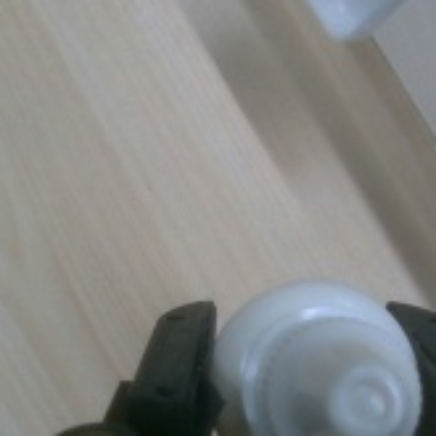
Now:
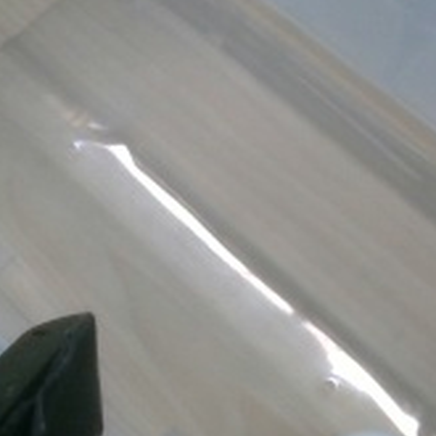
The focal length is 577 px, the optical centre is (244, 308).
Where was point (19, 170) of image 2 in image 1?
out of view
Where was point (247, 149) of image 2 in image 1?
out of view
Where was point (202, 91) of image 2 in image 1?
out of view
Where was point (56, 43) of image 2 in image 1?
out of view
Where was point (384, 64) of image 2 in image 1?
out of view
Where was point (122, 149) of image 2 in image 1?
out of view
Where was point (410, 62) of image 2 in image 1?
out of view
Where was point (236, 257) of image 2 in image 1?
out of view
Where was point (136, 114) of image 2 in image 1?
out of view
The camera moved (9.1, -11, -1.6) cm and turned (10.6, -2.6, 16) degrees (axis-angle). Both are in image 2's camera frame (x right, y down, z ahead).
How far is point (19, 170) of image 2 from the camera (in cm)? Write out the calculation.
In image 1: out of view, so can't triangulate
Estimated depth ~ 27.1 cm
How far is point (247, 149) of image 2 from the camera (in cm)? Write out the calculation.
In image 1: out of view, so can't triangulate
Estimated depth ~ 27.2 cm
